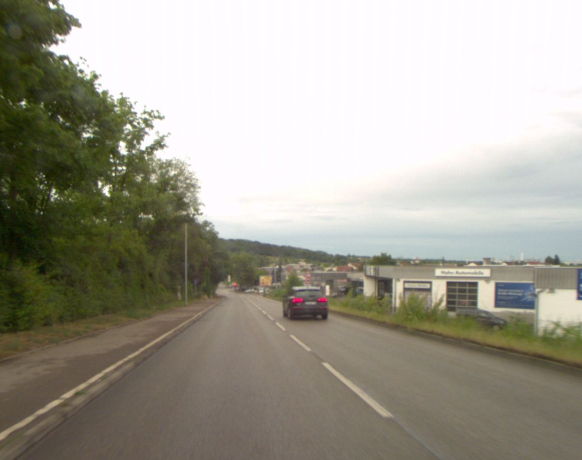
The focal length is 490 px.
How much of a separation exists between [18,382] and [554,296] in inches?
1323

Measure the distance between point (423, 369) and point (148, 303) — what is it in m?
26.5

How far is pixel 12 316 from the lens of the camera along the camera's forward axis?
12.5 metres

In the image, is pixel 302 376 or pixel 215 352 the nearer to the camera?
pixel 302 376

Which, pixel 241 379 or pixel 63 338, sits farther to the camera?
pixel 63 338

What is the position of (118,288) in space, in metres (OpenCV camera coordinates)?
(-9.30, 3.06, 24.82)

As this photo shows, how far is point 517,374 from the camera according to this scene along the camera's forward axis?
928cm

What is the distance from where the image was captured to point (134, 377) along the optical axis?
8766 millimetres

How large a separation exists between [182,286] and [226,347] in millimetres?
41096

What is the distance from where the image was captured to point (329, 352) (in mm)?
11960

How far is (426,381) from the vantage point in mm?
8318

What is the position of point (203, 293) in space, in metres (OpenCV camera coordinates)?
(-13.56, 9.43, 71.45)

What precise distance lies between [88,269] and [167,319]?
19.3 ft

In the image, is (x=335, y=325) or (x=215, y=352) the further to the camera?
(x=335, y=325)

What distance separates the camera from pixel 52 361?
9.54 metres

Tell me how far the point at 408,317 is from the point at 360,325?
238cm

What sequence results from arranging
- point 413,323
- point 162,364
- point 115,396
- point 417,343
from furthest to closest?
point 413,323 → point 417,343 → point 162,364 → point 115,396

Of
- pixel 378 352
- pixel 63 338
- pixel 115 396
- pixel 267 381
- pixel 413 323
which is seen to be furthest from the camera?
pixel 413 323

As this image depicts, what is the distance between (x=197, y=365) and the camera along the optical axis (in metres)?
10.2

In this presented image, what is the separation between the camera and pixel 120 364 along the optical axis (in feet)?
31.3

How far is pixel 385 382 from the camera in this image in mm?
8342

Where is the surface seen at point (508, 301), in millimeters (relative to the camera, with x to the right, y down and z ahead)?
(21107, 7302, 50533)

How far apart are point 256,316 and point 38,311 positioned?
15.6 meters
